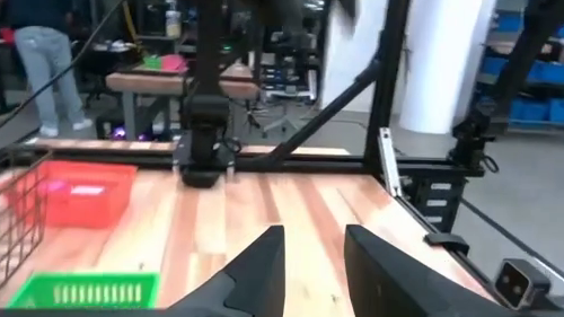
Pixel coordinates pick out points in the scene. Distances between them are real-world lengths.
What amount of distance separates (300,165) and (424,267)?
71.7 cm

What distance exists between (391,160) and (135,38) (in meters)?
3.133

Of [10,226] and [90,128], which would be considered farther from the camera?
[90,128]

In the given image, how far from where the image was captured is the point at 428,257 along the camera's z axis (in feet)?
1.664

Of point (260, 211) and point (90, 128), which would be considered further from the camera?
point (90, 128)

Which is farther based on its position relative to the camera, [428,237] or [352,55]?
[352,55]

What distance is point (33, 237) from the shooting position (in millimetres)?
472

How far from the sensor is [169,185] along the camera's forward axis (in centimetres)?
66.8

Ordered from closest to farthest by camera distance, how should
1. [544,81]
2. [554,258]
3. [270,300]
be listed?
[270,300], [554,258], [544,81]

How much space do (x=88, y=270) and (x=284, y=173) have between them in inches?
17.41

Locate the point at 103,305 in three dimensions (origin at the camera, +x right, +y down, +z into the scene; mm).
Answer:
(-166, 136, 332)

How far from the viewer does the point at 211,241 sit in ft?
1.643

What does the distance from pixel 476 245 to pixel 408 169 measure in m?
1.915

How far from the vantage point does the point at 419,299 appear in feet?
0.201

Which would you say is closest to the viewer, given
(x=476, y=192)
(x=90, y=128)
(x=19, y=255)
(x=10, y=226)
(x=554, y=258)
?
(x=19, y=255)

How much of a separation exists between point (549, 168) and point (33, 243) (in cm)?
490.5

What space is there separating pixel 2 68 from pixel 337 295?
469.9 centimetres

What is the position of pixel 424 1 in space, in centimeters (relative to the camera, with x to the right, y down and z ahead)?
(150.7, -165.1, 390.2)

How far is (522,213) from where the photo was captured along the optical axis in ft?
9.491

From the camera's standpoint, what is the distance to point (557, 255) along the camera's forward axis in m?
2.308

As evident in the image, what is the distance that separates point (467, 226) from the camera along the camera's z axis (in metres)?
2.638

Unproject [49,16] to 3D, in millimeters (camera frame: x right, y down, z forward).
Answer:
(-1912, -1165, 3053)

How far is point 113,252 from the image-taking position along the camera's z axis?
1.508 ft
